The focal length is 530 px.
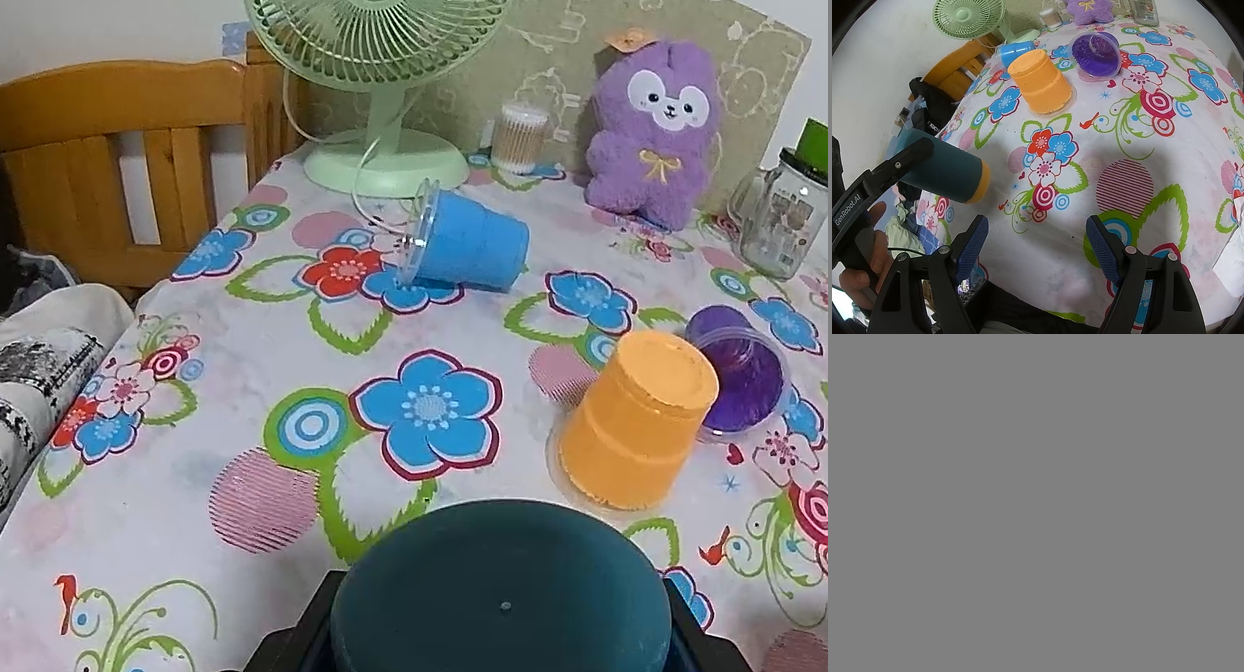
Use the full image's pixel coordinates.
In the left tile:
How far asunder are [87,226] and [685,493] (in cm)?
89.0

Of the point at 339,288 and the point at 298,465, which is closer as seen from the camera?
the point at 298,465

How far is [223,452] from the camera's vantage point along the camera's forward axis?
26.6 centimetres

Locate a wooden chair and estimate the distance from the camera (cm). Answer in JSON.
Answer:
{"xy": [120, 146], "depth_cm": 67.0}

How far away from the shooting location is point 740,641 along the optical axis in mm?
191

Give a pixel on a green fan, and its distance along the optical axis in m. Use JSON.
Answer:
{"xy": [383, 16], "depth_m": 0.363}

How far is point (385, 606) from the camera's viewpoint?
0.283 ft

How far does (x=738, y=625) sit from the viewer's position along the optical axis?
198 millimetres

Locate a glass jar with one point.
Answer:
(788, 210)

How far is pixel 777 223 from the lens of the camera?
0.466 meters

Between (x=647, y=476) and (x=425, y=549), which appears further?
(x=647, y=476)

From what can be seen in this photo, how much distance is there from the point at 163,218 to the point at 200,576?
64.6cm

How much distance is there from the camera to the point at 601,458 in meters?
0.236

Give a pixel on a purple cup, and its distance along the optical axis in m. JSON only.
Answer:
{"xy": [741, 369], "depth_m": 0.304}

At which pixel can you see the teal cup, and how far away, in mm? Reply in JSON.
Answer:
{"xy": [499, 645], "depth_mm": 77}

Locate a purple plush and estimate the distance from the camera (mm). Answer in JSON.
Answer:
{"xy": [655, 132], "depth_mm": 483}

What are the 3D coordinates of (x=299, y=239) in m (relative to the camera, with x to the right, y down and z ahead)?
(-0.096, -0.083, 0.435)

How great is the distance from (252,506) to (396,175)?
1.185 feet

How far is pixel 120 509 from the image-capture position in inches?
9.15

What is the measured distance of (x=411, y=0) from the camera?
0.352 meters

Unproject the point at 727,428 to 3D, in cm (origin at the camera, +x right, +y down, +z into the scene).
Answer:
(20.2, 5.4, 29.8)

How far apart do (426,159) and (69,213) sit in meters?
0.606

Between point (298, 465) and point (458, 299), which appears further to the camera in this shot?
point (458, 299)
